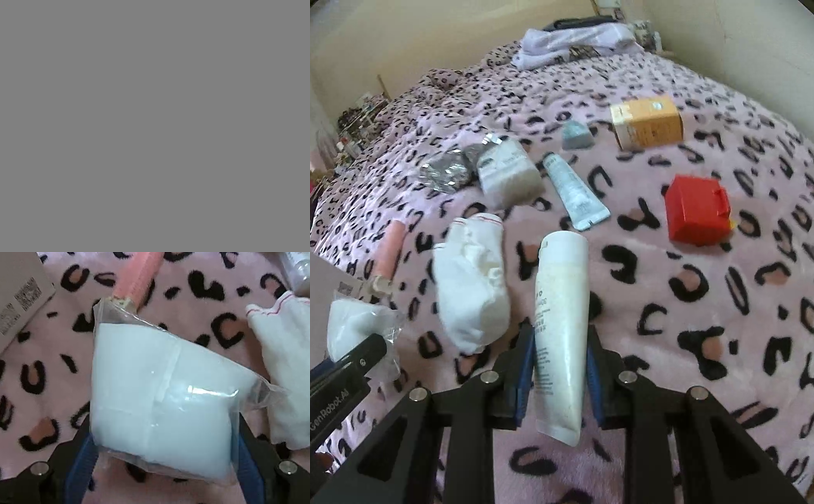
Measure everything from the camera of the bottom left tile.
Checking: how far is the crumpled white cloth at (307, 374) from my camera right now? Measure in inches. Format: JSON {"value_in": 5.8}
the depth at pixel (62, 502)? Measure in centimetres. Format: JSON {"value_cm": 6.8}
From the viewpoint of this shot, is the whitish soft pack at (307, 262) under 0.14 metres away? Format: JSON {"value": false}
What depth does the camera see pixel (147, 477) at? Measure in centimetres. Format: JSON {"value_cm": 17.4}
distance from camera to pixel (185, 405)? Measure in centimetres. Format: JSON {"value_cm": 10.1}
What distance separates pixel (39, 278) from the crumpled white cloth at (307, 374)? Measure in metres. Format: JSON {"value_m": 0.238}
